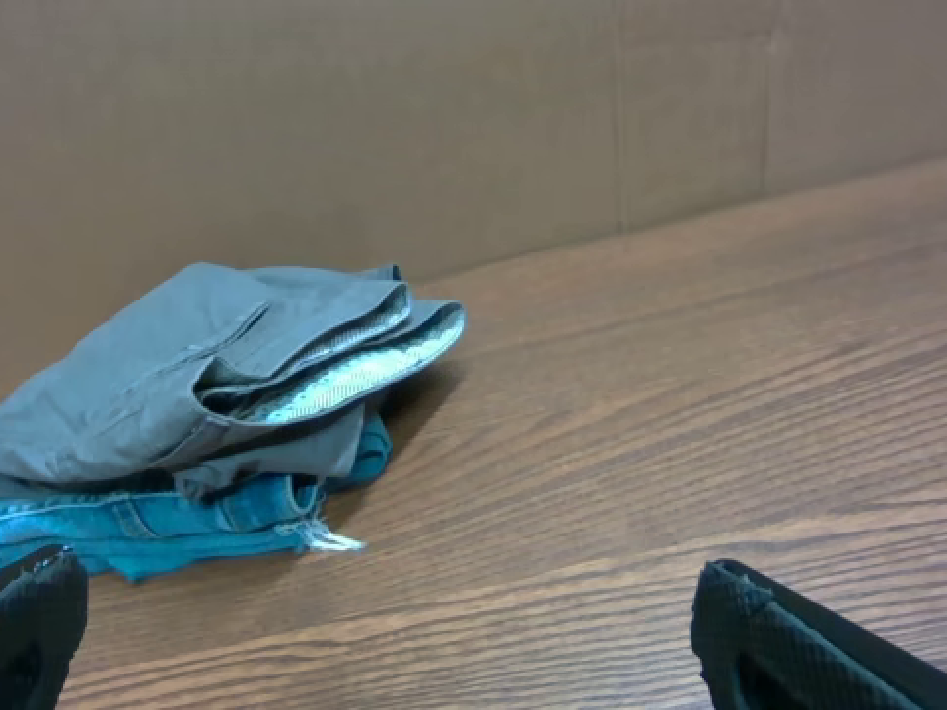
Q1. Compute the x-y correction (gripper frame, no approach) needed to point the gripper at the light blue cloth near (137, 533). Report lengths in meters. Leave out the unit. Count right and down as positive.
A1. -0.135, 0.160

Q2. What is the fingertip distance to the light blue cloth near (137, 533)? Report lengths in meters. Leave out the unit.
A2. 0.283

